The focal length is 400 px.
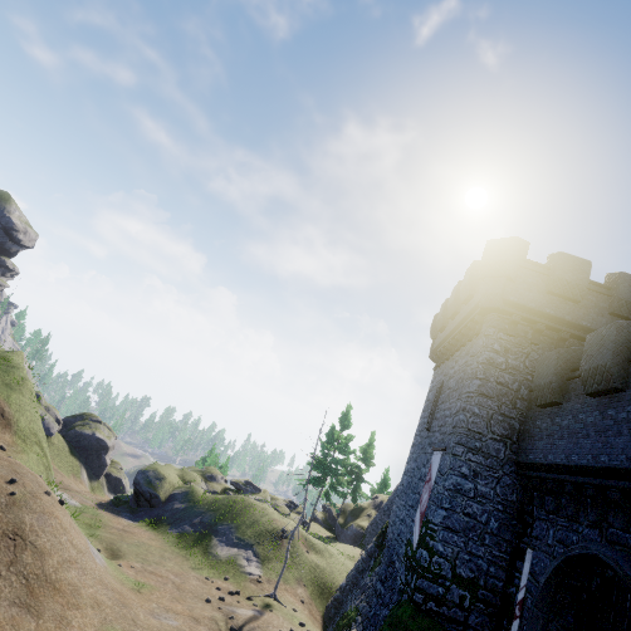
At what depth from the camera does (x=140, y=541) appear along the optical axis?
22.5m

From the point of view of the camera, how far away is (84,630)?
37.2ft

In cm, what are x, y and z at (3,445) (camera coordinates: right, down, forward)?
(-1309, 552, 1813)

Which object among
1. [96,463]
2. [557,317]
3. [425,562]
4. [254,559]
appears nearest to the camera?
[425,562]

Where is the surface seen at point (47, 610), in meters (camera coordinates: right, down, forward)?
(-7.01, 7.79, 11.24)

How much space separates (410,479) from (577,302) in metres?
11.8

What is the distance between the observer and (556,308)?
15598mm

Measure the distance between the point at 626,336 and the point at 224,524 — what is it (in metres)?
23.9

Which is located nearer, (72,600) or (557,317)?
(72,600)

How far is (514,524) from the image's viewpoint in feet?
44.9

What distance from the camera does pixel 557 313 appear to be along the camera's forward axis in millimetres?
15536

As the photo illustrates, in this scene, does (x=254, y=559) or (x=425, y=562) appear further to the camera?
(x=254, y=559)

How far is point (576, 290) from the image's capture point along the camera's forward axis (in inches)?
606

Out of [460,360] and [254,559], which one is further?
[254,559]

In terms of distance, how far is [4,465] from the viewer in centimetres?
1494

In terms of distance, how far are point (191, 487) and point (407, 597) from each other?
816 inches

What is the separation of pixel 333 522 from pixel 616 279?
42941 millimetres

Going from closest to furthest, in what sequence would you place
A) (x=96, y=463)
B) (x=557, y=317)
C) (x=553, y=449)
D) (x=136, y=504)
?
(x=553, y=449), (x=557, y=317), (x=136, y=504), (x=96, y=463)

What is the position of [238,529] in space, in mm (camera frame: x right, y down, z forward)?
(-4475, 12845, 24569)

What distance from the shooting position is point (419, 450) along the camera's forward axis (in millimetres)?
20952

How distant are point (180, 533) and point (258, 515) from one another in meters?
4.64

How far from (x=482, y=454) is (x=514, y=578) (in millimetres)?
3879

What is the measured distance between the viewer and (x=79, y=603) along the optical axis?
12211mm
